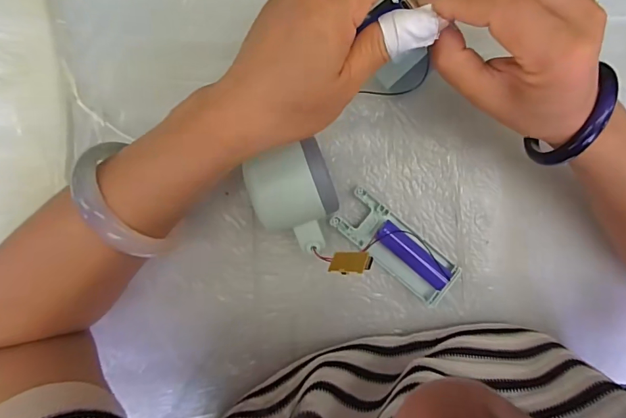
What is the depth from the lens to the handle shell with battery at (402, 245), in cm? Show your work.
Opposite edges: (335, 213), (439, 299)
Physical size across the line of sight ≈ 10.5 cm
Size in the image = √((439 - 335)² + (299 - 213)²) = 135 px
Focal length ≈ 420 px
Depth = focal length · physical size / size in the image = 420 · 10.5 / 135 = 32.7 cm
